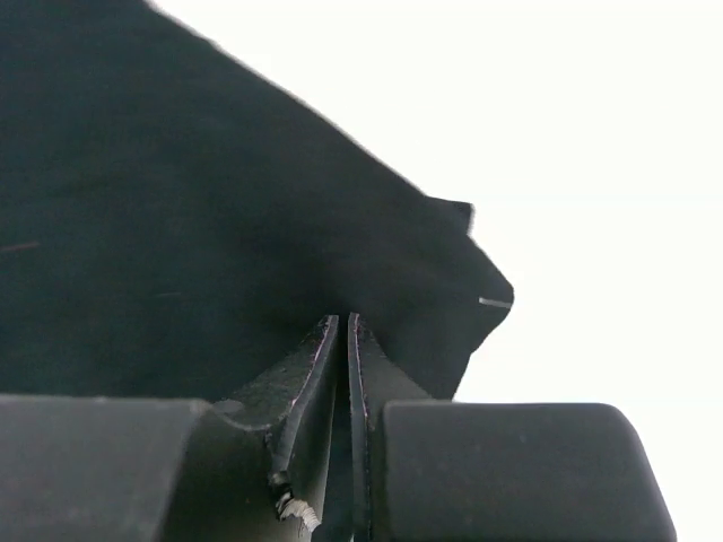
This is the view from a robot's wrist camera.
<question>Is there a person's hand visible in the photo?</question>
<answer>No, there isn't.</answer>
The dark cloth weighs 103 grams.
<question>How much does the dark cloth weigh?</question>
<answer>The dark cloth weighs 103 grams.</answer>
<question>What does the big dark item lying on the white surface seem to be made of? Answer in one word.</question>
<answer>Fabric</answer>
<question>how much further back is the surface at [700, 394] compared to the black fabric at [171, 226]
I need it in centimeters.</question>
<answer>9.4 cm</answer>
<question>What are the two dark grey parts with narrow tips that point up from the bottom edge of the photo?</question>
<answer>The gripper's fingers</answer>
